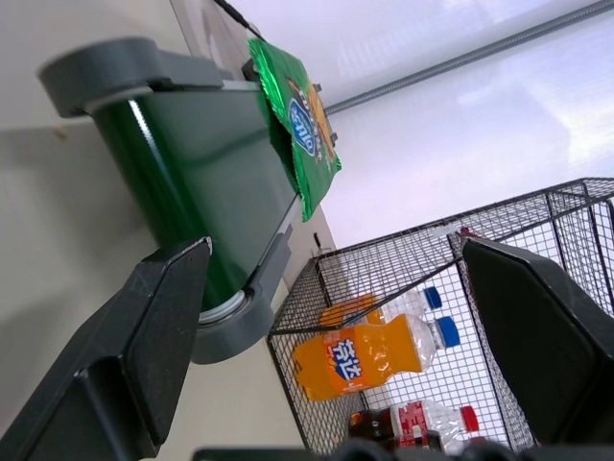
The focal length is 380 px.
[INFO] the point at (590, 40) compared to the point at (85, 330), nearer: point at (85, 330)
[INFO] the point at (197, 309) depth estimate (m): 0.095
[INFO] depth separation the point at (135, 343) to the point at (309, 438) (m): 0.303
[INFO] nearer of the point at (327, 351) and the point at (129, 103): point at (129, 103)
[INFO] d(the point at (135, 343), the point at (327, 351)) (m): 0.325
